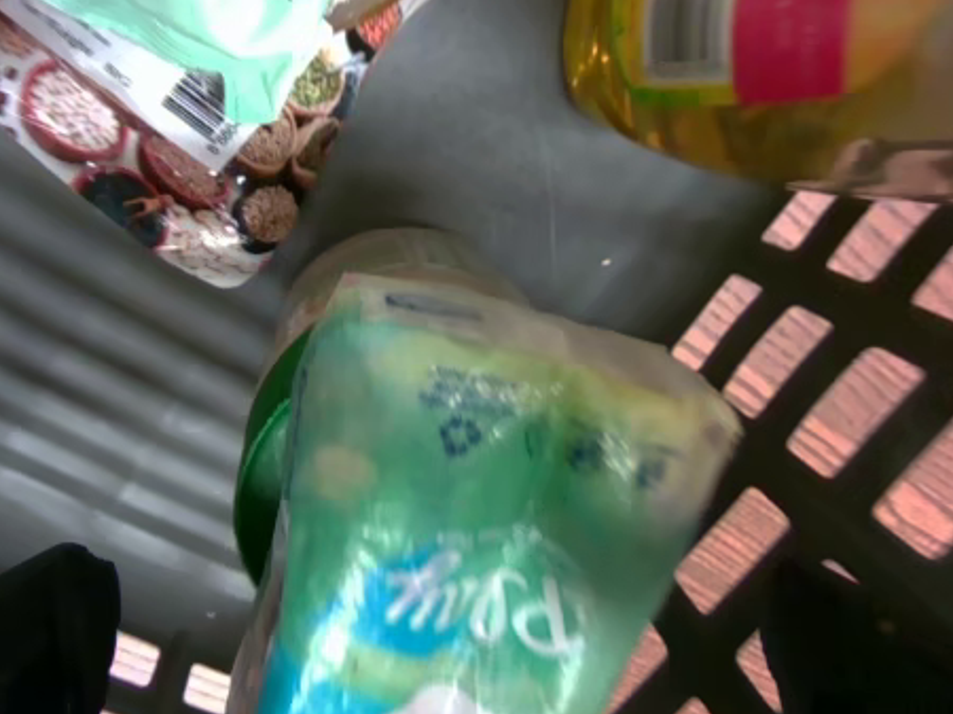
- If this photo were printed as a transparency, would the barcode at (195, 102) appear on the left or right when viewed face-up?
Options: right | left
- left
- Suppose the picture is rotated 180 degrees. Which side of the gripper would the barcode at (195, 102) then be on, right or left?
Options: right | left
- right
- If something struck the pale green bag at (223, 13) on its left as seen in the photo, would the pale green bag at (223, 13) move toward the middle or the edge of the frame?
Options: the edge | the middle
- the middle
